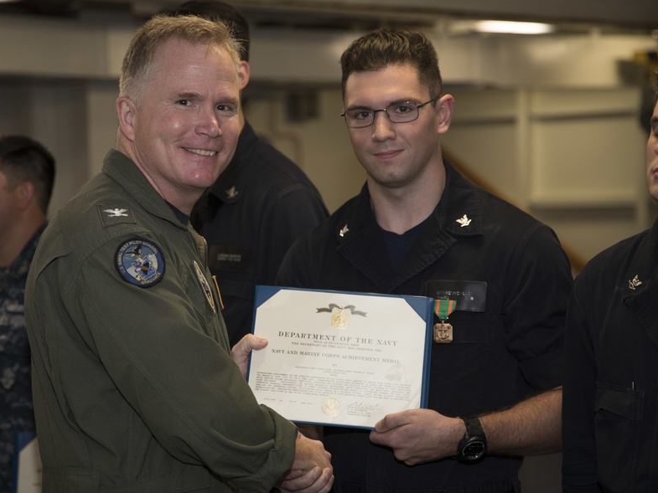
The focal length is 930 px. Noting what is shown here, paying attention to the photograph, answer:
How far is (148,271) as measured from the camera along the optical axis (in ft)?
5.74

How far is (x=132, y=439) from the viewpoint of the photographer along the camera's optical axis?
1.79 m

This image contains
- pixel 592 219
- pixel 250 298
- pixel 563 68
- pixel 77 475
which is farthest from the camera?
pixel 592 219

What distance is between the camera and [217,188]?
9.74ft

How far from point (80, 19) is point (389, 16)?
1838 mm

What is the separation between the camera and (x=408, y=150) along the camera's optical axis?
2.39 meters

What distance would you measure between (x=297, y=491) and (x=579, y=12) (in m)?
4.76

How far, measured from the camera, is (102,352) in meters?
1.72

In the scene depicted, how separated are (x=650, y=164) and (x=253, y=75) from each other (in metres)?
4.22

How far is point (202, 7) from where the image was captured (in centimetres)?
302

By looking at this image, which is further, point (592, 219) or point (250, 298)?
point (592, 219)

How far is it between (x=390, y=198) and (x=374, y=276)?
219 mm

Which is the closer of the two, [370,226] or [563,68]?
[370,226]

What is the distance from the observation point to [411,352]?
2.25 metres

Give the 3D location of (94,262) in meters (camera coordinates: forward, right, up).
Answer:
(1.74, -0.44, -0.03)

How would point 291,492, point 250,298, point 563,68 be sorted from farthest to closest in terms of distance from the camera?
point 563,68
point 250,298
point 291,492

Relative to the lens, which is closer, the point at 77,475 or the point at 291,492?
the point at 77,475

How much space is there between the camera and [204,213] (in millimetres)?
3008

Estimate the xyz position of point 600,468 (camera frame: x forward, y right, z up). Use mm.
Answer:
(2082, 606, -496)

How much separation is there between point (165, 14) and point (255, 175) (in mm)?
568

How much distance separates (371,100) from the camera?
241 cm

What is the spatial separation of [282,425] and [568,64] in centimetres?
585

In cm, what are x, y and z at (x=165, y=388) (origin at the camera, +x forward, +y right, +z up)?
(171, -30, -26)
